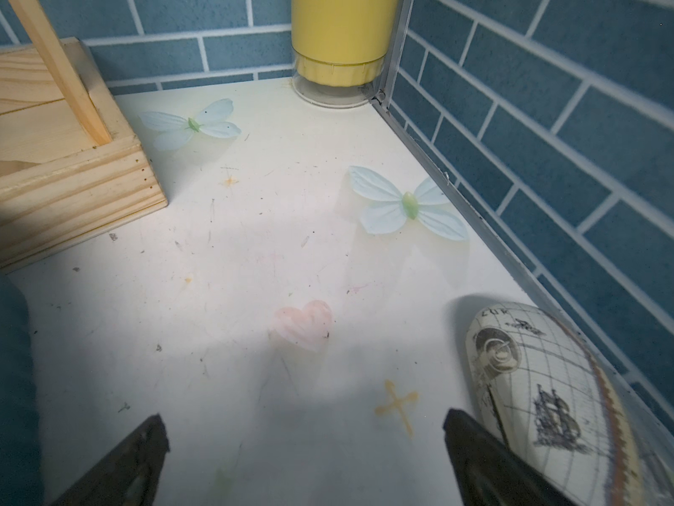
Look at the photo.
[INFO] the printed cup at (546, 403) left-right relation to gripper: right
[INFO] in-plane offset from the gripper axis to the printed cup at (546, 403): 4.3 inches right / 0.8 inches down
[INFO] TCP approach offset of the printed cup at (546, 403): 1.0 inches
